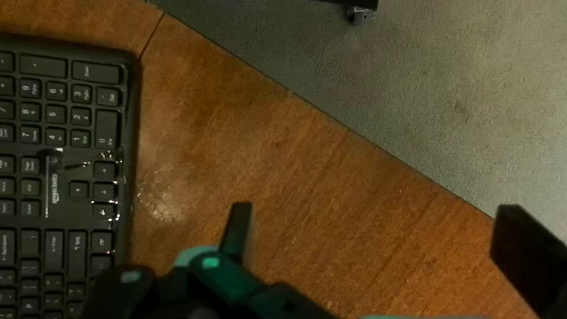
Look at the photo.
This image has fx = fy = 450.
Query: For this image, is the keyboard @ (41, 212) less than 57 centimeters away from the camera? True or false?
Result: True
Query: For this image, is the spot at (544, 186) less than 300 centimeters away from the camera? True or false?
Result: True
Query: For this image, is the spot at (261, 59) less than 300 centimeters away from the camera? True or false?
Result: True
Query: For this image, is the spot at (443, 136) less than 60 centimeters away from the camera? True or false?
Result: False
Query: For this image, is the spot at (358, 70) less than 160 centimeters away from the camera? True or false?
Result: True
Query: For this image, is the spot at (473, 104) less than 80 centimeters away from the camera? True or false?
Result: False
